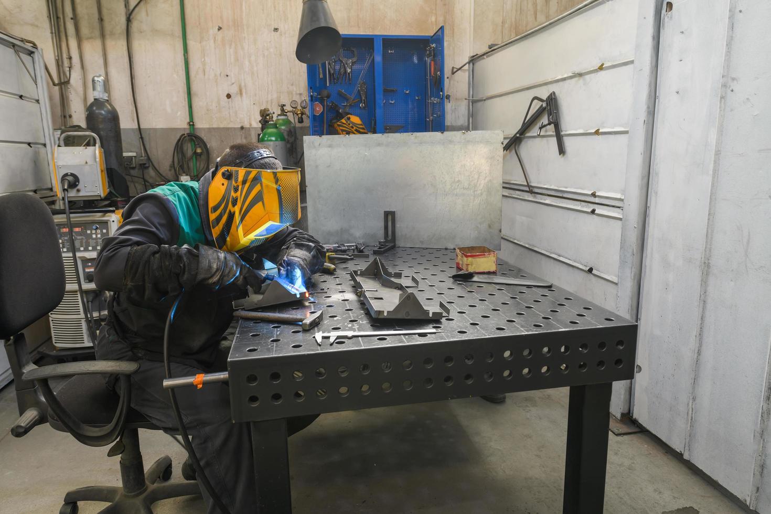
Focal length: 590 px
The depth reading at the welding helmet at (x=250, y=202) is 1.56m.
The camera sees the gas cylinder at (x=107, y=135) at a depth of 3.38m.
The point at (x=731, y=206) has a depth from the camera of 1.94m.
